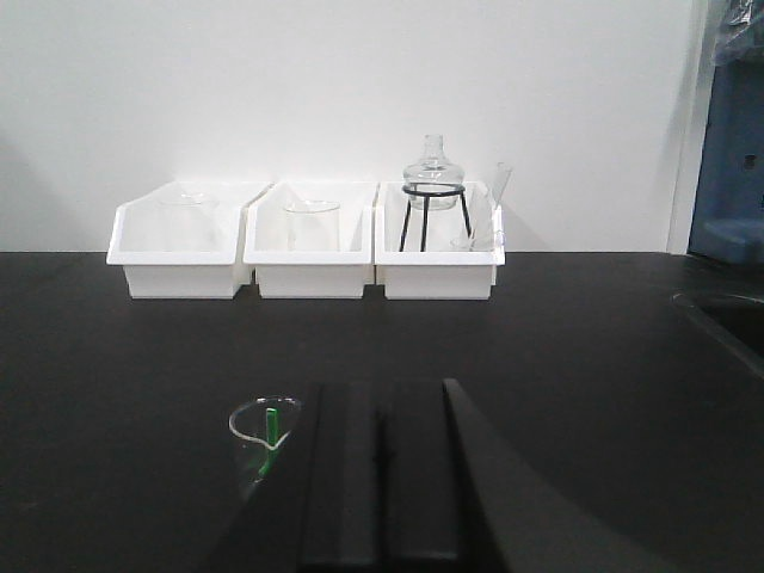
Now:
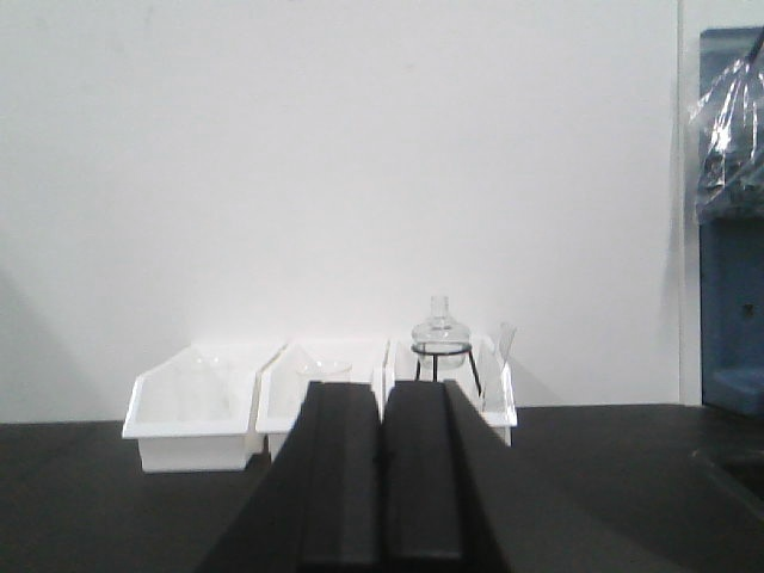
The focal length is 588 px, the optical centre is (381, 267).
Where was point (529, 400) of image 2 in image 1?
[517, 245]
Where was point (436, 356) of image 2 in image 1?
[427, 196]
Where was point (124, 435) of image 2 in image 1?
[109, 261]
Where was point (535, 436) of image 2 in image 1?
[521, 278]
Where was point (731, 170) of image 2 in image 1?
[758, 6]
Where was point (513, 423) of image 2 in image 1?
[501, 262]
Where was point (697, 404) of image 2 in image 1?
[683, 252]
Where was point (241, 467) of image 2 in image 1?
[230, 296]
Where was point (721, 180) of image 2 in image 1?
[747, 17]
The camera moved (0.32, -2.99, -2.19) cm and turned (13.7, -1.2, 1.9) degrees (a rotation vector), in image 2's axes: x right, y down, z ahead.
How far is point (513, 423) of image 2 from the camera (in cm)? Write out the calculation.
In image 1: (501, 262)
Lens distortion: small
Without the rotation = (501, 262) rotated by (-13.7, 1.2, -1.9) degrees = (519, 401)
Disparity in y = 401 − 423 = -22 px
Pixels from centre = 401 − 267 = 134 px
Depth = (focal length × move down − pixels from centre × move ahead) ÷ disparity = (588 × (-2.99) − 134 × (-2.19)) ÷ (-22) = (-1758.12 − (-293.46)) ÷ (-22) = -1464.66 ÷ (-22) = 66.6 cm
